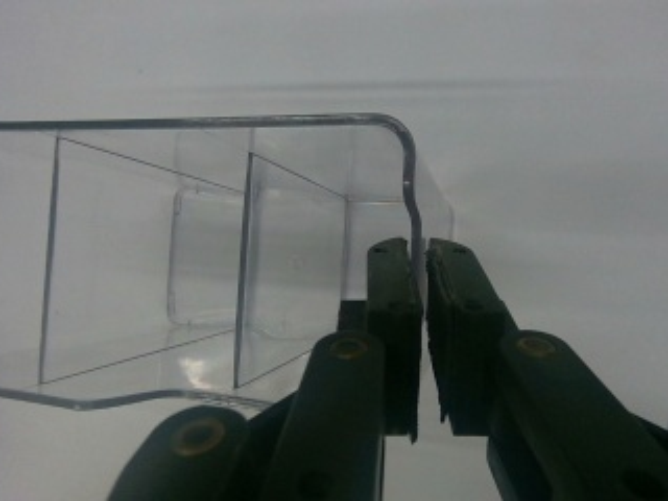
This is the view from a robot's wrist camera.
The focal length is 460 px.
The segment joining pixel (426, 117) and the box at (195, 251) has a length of 11.6 cm.
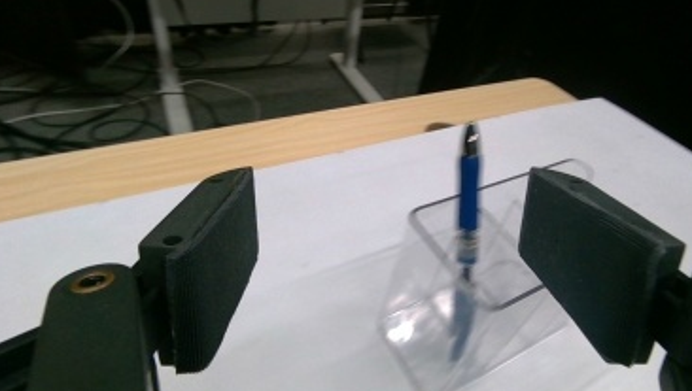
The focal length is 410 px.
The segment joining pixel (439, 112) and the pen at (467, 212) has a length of 31.8 cm.
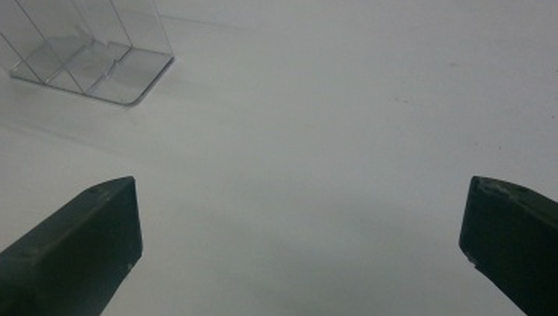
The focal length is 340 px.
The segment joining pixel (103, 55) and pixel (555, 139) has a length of 27.9 cm.
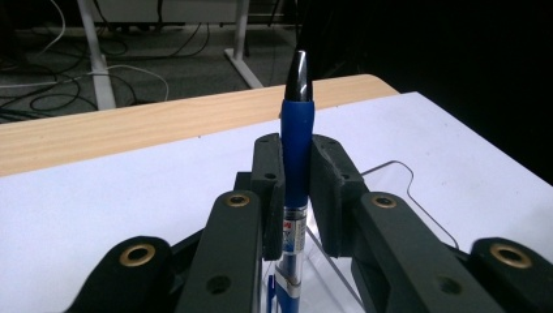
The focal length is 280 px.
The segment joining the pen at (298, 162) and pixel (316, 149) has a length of 0.9 cm.
